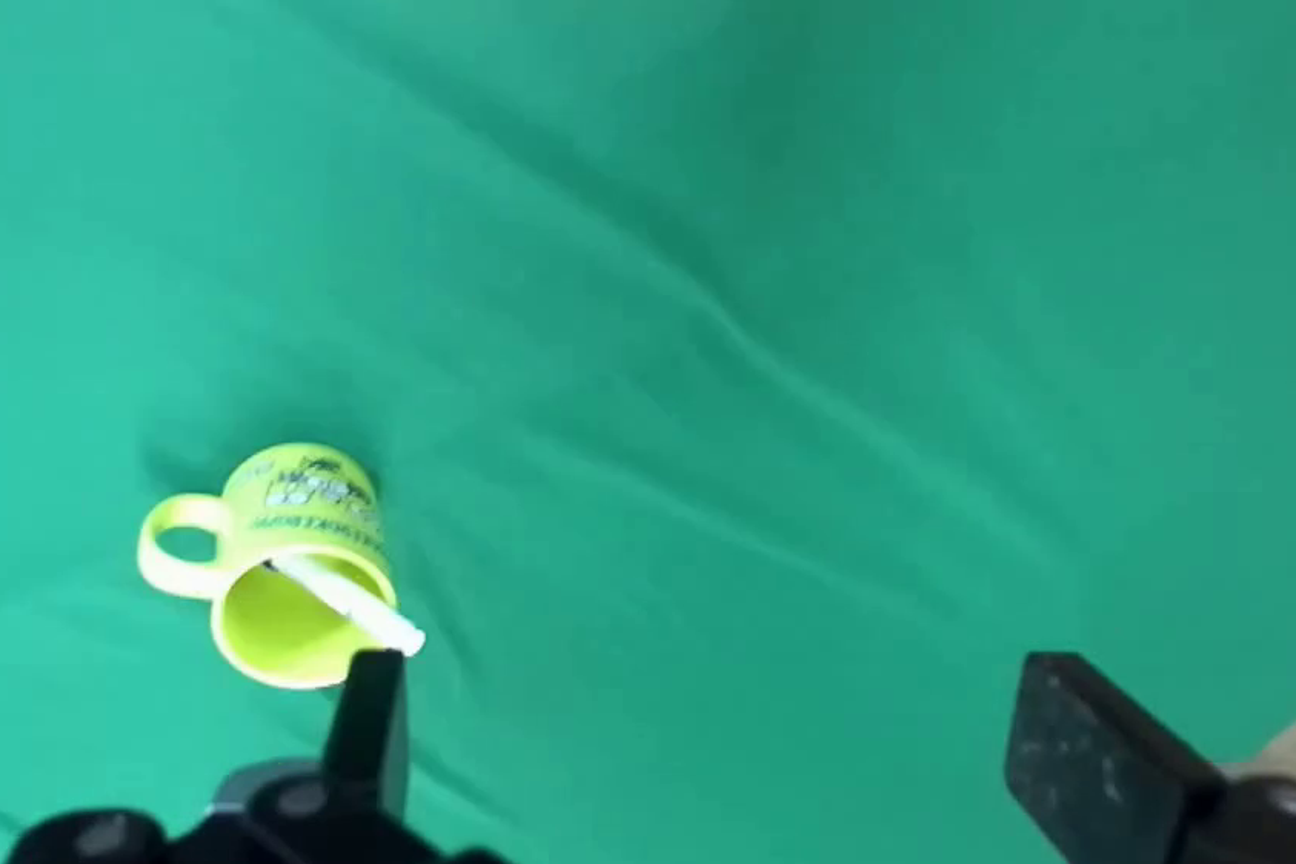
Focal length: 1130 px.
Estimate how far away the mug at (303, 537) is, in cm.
58.6
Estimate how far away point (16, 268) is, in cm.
51.1
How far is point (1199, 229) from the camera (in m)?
0.61
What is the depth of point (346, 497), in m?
0.56
